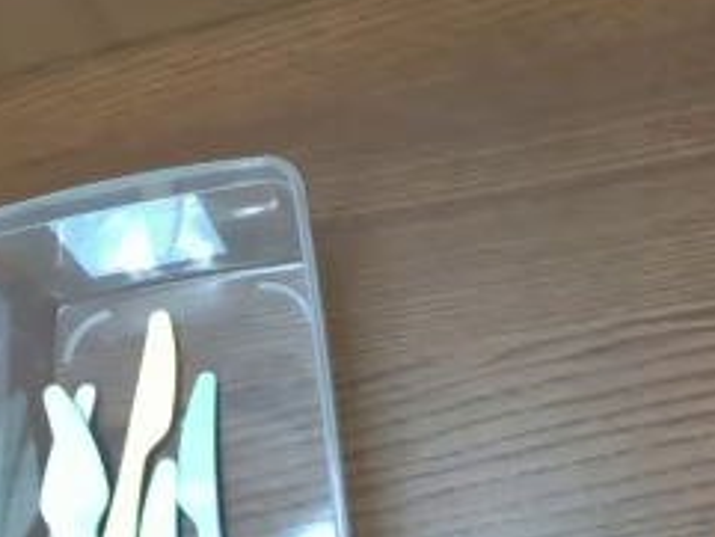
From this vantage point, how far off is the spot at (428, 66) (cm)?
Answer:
The spot at (428, 66) sits about 59.0 centimetres away.
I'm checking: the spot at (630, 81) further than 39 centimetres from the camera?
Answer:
yes
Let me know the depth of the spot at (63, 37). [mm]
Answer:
Maybe 623 millimetres.
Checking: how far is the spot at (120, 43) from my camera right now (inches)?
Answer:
Somewhere near 25.0 inches.
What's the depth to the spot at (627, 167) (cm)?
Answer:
Roughly 53.9 centimetres from the viewpoint.
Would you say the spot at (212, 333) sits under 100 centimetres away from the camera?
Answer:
yes
